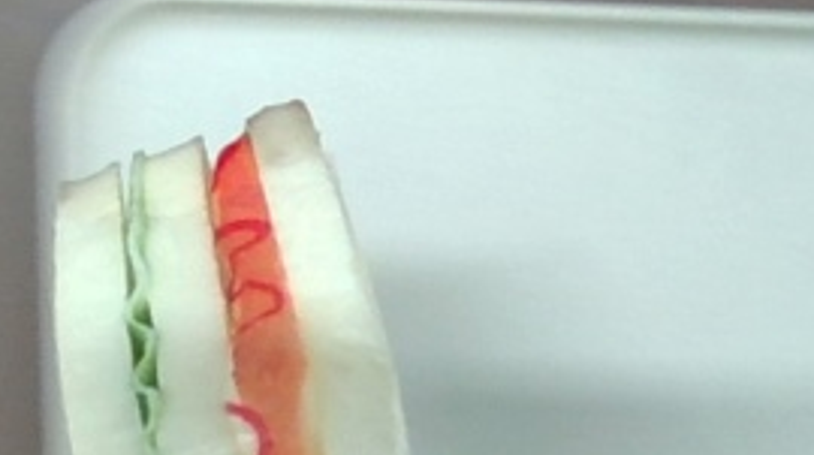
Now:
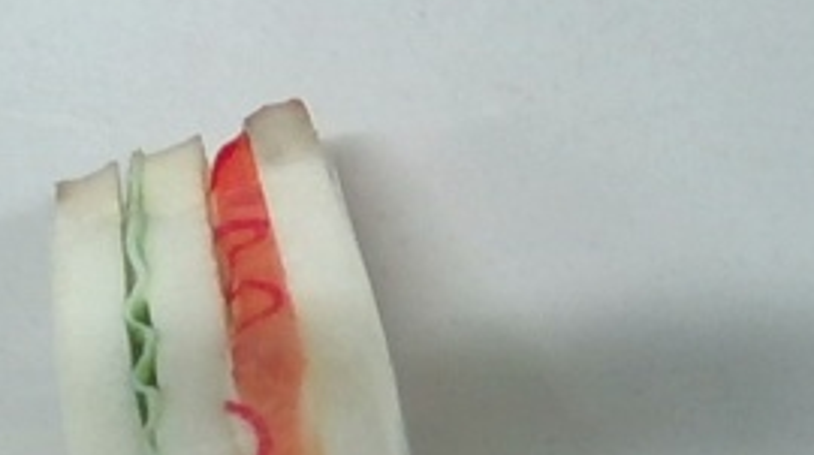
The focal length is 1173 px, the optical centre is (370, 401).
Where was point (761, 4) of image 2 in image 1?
out of view
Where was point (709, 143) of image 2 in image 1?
out of view
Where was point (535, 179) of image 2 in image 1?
[806, 303]
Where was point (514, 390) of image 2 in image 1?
[766, 432]
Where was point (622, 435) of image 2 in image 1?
out of view
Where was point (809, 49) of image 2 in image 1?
out of view
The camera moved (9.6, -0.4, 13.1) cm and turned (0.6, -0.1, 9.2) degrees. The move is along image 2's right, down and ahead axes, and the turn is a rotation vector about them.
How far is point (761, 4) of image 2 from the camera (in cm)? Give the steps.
In image 1: out of view, so can't triangulate
Depth by eye: about 22.2 cm
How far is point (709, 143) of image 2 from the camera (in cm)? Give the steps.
In image 1: out of view, so can't triangulate
Depth by eye: about 22.7 cm
